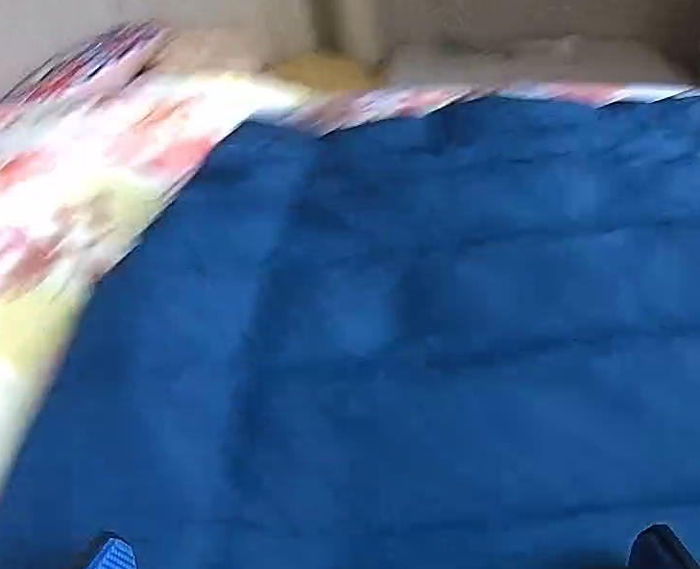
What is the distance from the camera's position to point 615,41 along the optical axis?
3.422ft

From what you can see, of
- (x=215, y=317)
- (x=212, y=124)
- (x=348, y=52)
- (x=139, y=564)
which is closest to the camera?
(x=139, y=564)

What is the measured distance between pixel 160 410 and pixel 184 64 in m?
0.915

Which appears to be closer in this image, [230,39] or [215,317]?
[215,317]

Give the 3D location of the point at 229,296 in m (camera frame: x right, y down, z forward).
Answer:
(-0.042, 0.004, 0.204)

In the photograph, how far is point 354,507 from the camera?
13.5 centimetres

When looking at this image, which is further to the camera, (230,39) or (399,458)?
(230,39)

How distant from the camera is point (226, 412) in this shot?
164 millimetres

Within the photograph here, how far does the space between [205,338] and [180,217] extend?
0.084m

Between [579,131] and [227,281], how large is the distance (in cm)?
17.0

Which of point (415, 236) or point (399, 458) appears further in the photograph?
point (415, 236)

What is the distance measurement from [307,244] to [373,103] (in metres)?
0.277

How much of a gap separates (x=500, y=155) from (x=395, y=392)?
0.131 m

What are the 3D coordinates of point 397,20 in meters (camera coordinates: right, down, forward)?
(0.087, -0.536, 1.115)

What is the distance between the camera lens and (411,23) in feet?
3.659

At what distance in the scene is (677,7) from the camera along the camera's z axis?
1.005 meters

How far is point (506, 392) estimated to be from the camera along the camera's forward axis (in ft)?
0.489

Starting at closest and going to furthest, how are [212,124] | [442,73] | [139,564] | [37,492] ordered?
[139,564], [37,492], [212,124], [442,73]

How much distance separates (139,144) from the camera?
0.419 meters

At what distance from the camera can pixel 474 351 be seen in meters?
0.162

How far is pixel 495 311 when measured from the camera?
17.2cm

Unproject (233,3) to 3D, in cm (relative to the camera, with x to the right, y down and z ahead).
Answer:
(-23.3, -56.5, 107.6)

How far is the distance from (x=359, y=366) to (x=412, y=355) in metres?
0.015
